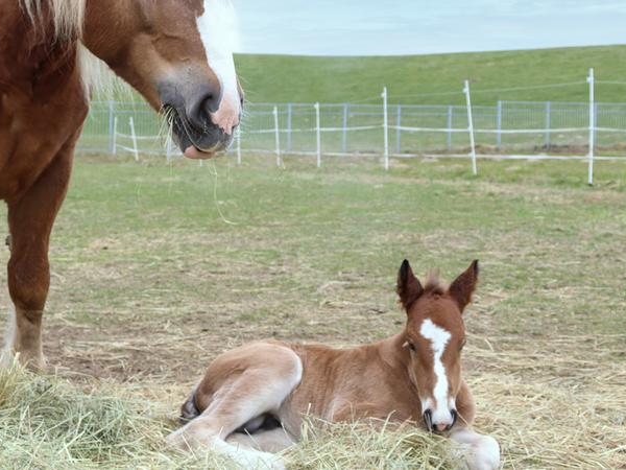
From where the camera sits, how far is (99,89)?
13.8 feet

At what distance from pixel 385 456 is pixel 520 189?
1447 cm

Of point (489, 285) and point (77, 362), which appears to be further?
point (489, 285)

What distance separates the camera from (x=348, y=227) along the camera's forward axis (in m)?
12.2

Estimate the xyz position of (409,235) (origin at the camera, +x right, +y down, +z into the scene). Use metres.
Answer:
(1.06, 0.01, 11.30)

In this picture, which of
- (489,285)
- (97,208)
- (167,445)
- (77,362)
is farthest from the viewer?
(97,208)

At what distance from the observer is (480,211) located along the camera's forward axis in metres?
13.9

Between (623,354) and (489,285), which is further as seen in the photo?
(489,285)

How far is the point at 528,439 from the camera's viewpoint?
13.7ft

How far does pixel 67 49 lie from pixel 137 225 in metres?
8.79

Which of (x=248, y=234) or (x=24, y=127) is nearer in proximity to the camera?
(x=24, y=127)

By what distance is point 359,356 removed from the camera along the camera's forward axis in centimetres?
447

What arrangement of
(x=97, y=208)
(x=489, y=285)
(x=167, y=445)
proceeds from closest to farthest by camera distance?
(x=167, y=445), (x=489, y=285), (x=97, y=208)

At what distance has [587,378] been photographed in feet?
17.7

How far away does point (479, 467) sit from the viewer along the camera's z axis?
3.66 metres

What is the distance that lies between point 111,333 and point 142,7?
10.5 ft

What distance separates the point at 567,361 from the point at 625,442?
1511 millimetres

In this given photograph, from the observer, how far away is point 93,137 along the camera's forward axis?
35.0 metres

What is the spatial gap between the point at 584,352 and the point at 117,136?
101 ft

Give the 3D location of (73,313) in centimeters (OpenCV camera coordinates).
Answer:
(-168, 55, 700)

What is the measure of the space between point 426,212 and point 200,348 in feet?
26.9

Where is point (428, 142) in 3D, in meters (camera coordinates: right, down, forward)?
(4.66, -3.75, 41.66)

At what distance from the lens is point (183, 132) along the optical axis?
11.5 feet
